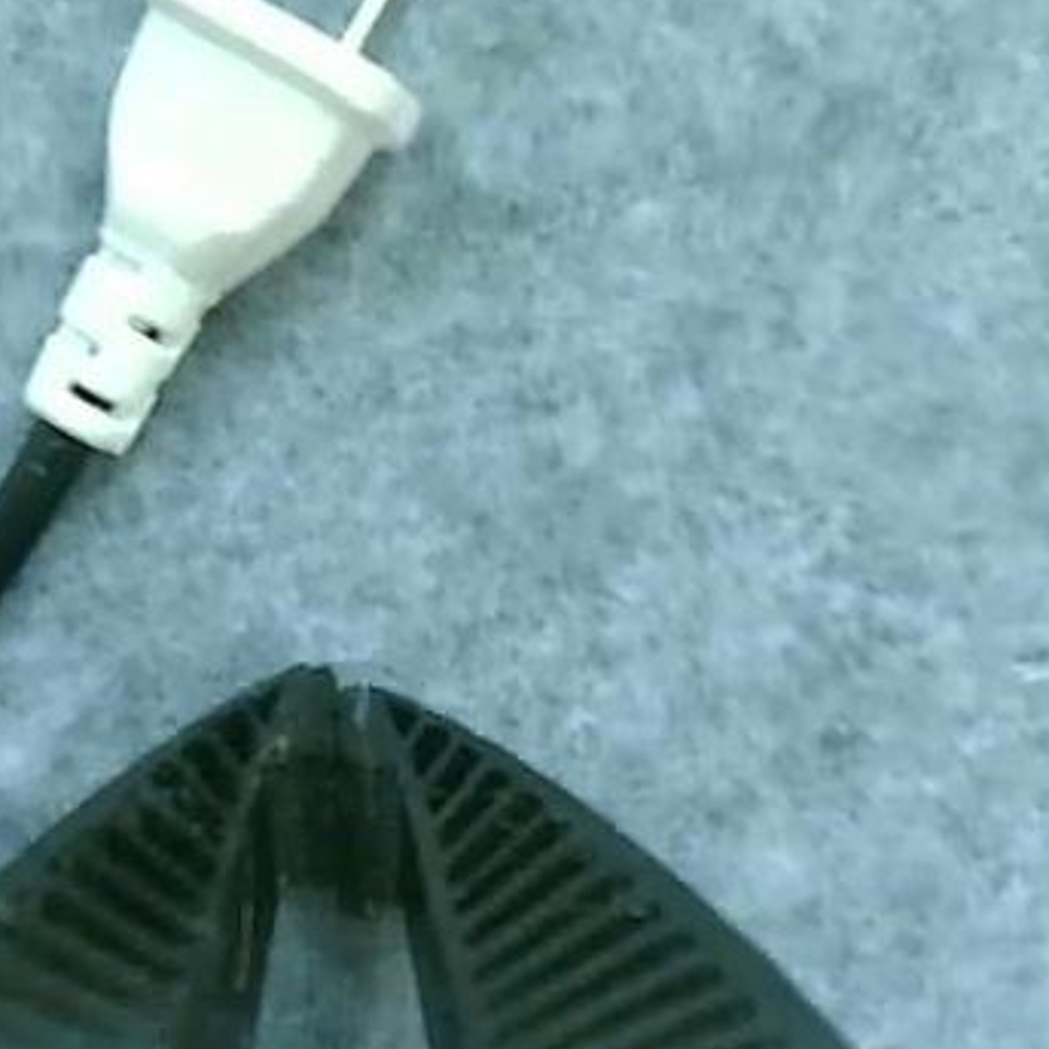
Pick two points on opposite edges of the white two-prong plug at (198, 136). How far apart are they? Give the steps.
Actual span ≈ 2.0 cm
Edge pixels: (111, 113), (353, 177)
Apparent span = √((353 - 111)² + (177 - 113)²) = 250 px
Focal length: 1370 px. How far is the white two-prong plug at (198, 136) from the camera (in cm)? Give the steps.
Depth = focal length · actual span / apparent span = 1370 · 2.0 / 250 = 11.0 cm
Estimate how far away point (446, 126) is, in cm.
12.3
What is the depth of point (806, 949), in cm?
12.1
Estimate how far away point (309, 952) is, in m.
0.119
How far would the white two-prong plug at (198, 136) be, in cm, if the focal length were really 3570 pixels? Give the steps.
Depth = focal length · actual span / apparent span = 3570 · 2.0 / 250 = 28.6 cm
